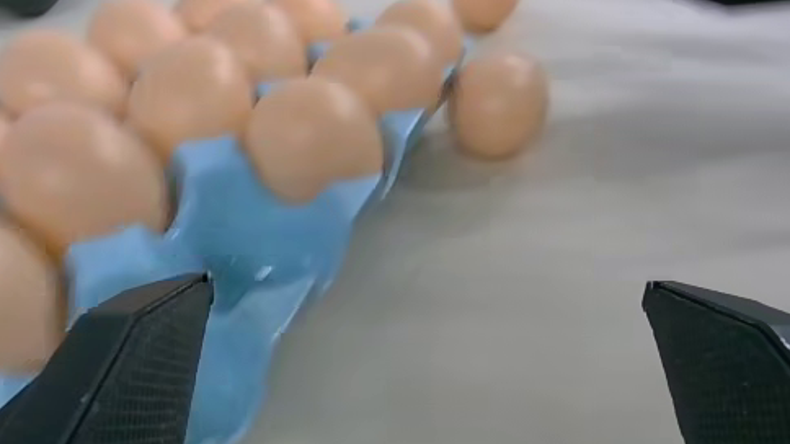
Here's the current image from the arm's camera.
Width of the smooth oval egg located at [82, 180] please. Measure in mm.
39 mm
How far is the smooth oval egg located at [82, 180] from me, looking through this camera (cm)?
16.2 cm
